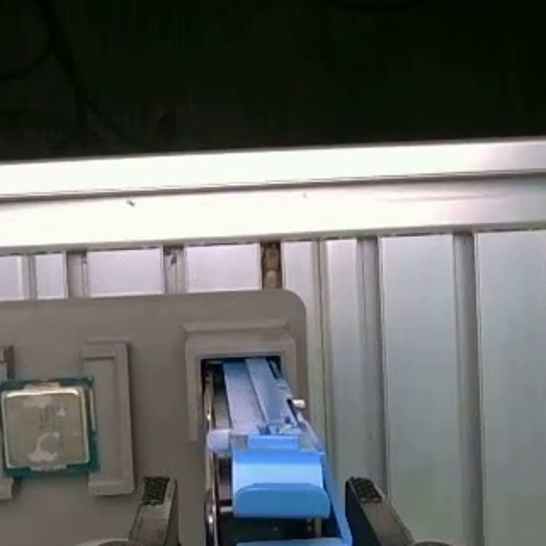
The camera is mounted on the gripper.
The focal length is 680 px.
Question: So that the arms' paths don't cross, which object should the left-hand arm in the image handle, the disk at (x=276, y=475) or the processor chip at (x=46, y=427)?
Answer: the processor chip

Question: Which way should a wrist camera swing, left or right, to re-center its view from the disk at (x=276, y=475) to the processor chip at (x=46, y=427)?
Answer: left

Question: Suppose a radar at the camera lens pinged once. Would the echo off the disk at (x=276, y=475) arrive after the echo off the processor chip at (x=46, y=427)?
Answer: no

